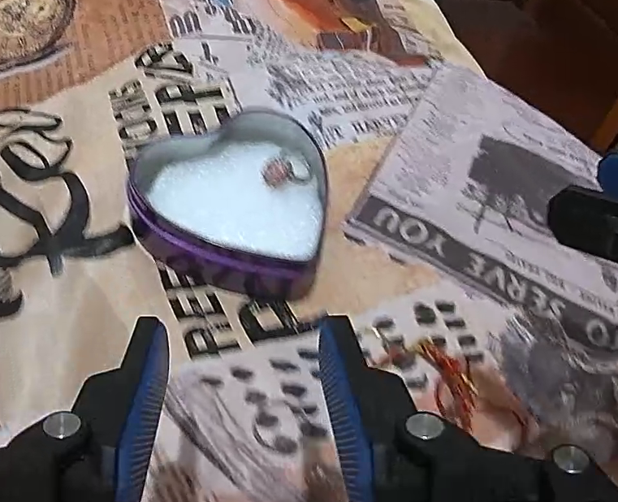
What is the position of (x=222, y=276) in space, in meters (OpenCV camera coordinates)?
(-0.039, 0.012, 0.225)

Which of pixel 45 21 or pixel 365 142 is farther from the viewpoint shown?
pixel 45 21

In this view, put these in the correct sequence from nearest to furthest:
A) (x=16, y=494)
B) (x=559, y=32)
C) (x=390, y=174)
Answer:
(x=16, y=494) < (x=390, y=174) < (x=559, y=32)

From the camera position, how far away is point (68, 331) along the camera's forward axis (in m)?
0.199

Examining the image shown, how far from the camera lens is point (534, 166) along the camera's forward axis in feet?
1.057

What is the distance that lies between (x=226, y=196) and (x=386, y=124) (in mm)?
138

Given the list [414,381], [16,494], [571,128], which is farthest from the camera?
[571,128]

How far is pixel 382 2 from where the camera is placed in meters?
0.623

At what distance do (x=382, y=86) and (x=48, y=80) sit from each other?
306mm

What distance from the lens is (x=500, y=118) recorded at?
35.5 cm

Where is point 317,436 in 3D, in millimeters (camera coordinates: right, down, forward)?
(5, 74, 189)

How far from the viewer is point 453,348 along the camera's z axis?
0.755 feet

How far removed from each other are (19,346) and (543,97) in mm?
1794

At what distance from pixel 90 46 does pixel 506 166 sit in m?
0.387

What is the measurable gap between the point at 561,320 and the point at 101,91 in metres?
0.323

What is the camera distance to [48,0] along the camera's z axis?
0.433m

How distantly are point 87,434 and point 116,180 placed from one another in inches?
7.77

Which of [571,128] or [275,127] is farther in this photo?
[571,128]

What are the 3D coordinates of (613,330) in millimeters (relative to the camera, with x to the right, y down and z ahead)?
(173, 47, 242)

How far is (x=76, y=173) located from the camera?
0.817 feet

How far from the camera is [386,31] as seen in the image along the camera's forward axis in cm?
58.4

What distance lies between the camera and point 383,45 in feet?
1.853
